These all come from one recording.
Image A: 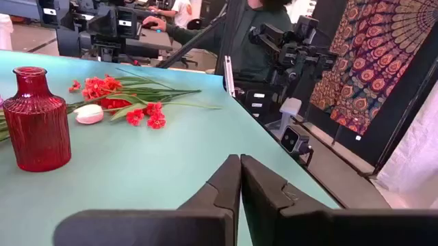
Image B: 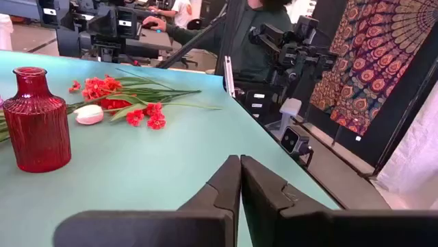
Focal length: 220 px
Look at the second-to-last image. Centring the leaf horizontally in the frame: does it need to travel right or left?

right

